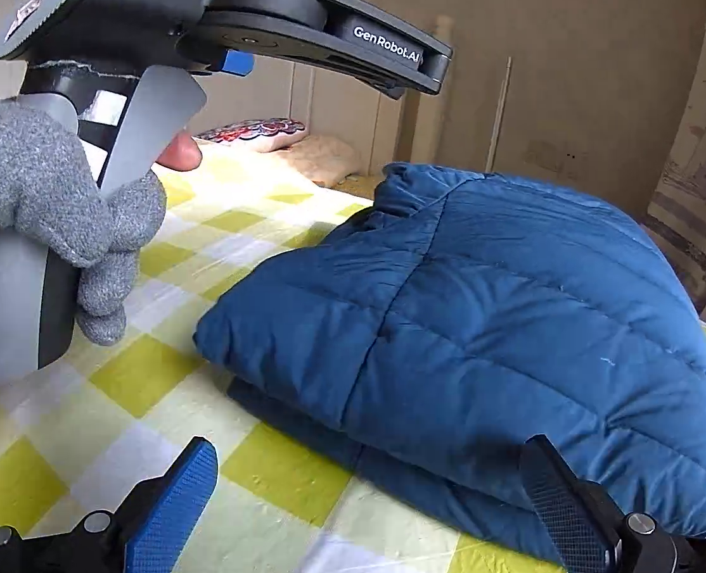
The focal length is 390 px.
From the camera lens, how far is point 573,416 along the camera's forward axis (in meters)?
0.10

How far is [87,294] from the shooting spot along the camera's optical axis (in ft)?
0.34

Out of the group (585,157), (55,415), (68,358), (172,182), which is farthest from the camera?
(585,157)

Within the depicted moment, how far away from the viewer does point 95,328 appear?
11.6cm

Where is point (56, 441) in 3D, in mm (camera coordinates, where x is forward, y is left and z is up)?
(153, 163, -77)

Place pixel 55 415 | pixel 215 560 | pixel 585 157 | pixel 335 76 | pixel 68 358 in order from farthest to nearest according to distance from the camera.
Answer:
pixel 335 76 > pixel 585 157 > pixel 68 358 > pixel 55 415 > pixel 215 560

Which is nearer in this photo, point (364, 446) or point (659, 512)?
point (659, 512)

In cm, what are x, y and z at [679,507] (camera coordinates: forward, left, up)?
(8.1, -11.2, -7.1)

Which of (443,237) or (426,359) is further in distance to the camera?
(443,237)

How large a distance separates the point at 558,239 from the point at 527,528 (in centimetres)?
13.2

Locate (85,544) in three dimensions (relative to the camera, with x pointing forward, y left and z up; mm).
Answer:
(52, 56, -49)

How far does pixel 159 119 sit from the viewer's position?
0.340 feet

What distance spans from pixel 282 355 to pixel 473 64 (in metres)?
1.14

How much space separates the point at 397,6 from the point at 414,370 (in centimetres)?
125.3

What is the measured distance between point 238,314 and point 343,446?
2.78 inches

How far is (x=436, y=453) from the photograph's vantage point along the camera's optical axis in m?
0.12

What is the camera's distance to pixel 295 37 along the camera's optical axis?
8.3cm

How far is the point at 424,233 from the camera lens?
0.17 m

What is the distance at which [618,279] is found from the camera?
145mm

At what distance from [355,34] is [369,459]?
155 millimetres

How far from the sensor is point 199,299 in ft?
0.93

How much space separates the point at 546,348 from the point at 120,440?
0.654 feet
